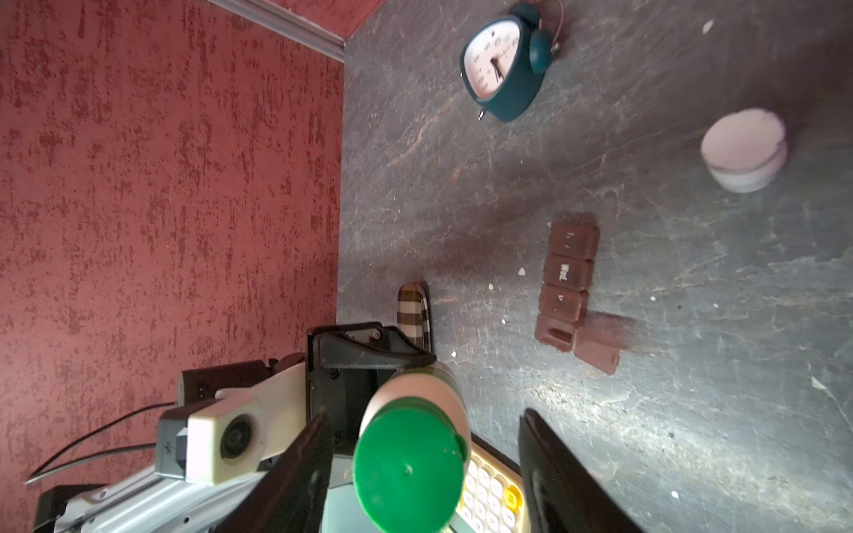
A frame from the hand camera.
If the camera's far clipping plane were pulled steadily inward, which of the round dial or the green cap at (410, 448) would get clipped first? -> The round dial.
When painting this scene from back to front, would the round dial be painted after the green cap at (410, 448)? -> No.
